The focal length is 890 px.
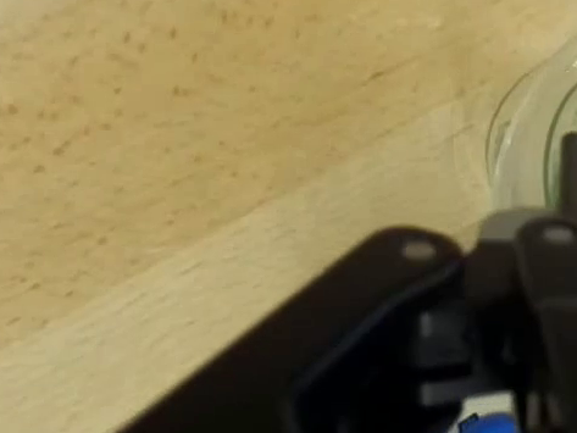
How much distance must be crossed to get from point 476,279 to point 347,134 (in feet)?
0.58

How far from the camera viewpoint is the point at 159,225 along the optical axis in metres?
0.30

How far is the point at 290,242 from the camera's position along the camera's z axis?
300mm

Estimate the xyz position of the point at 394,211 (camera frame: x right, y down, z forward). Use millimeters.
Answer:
(35, -2, 300)

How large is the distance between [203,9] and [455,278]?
7.48 inches

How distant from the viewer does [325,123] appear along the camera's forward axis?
294mm

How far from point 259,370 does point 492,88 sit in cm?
21.5

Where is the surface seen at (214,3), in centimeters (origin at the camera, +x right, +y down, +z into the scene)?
(-2.3, -6.7, 28.6)

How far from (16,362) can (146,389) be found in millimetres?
40

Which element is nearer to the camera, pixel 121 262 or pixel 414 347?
pixel 414 347

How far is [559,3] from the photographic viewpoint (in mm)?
289

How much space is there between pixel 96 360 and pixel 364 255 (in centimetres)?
20.0

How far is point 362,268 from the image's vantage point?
0.386ft

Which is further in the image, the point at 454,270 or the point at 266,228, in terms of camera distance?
the point at 266,228

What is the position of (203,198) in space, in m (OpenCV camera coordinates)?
(-0.026, -0.006, 0.297)

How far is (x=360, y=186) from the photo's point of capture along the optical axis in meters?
0.30

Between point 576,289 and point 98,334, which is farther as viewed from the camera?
point 98,334

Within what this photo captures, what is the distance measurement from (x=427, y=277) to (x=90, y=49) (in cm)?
19.8

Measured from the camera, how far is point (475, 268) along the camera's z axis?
0.12 meters

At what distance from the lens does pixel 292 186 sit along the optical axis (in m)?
0.30

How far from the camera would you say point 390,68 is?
0.955 feet
